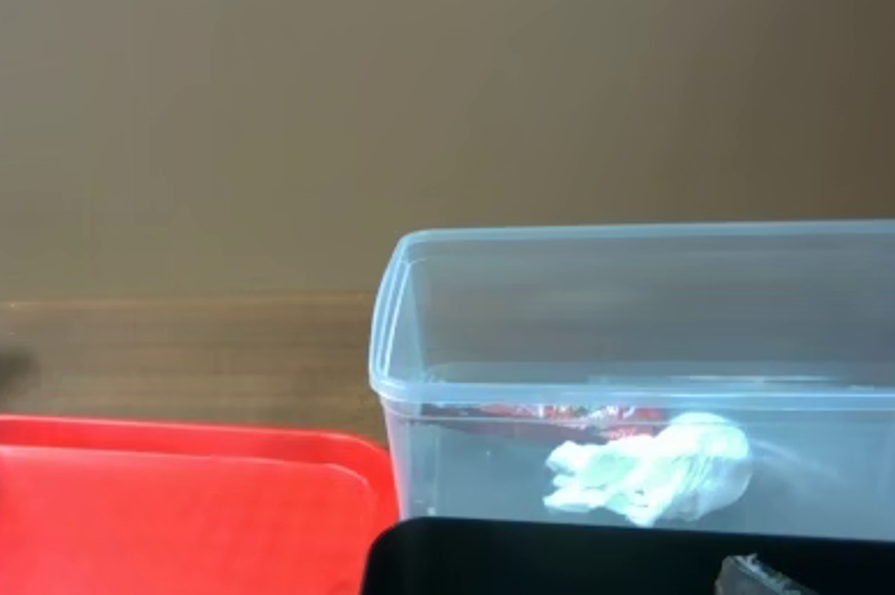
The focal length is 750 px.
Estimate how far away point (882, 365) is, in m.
0.432
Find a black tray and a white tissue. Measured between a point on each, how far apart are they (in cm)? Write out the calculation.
Black tray: at (492, 593), depth ≈ 32.0 cm
White tissue: at (672, 476), depth ≈ 29.6 cm
Difference across the image ≈ 8.7 cm
Depth difference = 32.0 − 29.6 = 2.4 cm
Distance = √(difference across the image² + depth difference²) = √(8.7² + 2.4²) = 9.0 cm
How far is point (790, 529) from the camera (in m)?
0.310
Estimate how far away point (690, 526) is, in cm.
31.3
